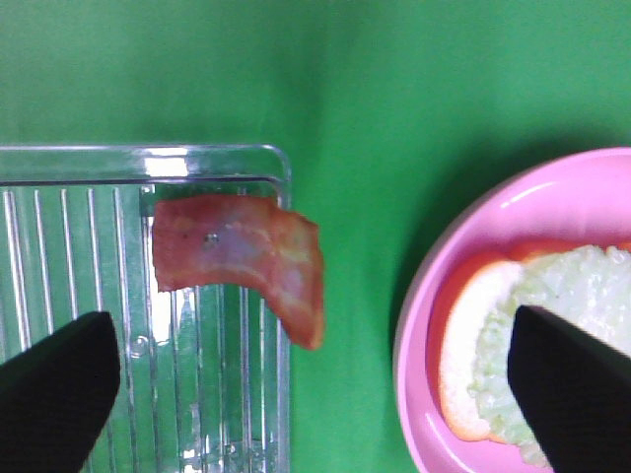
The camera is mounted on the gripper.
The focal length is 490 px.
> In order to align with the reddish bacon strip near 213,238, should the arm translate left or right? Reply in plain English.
For the reddish bacon strip near 213,238, it's left.
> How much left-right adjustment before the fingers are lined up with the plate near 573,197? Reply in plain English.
13.2 cm to the right or so.
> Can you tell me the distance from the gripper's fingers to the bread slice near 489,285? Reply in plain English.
The fingertips are 13.6 cm from the bread slice near 489,285.
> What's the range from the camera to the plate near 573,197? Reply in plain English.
24.7 cm.
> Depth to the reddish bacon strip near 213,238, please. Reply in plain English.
Depth: 22.6 cm.
